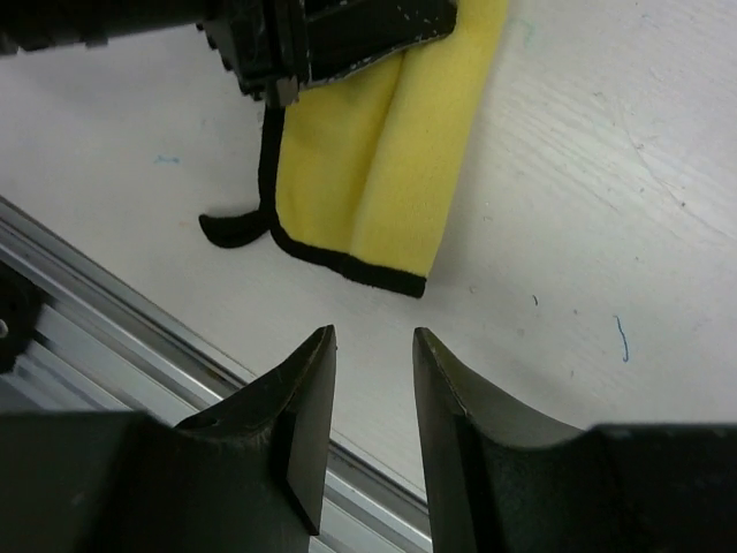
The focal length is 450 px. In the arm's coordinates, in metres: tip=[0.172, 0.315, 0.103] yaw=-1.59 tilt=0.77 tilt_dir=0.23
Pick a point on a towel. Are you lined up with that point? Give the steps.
Towel: pixel (359, 166)
Where the gripper would land if lowered vertically: (415, 294)
Gap right in the picture ≈ -0.024 m
Gap up in the picture ≈ 0.064 m
Picture right, in the arm's axes = (cos(yaw), sin(yaw)) = (cos(-1.59), sin(-1.59)) = (-0.019, -1.000)
Picture up, in the arm's axes = (-sin(yaw), cos(yaw)) = (1.000, -0.019)
Move = gap right × picture right + gap up × picture up = -0.024 × (-0.019, -1.000) + 0.064 × (1.000, -0.019) = (0.064, 0.023) m
New position = tip + move = (0.172, 0.315) + (0.064, 0.023) = (0.236, 0.338) m
Distance to move = √(0.064² + 0.023²) = 0.068 m
Lined up (within 0.02 m)? 0.068 ≥ 0.02, so no
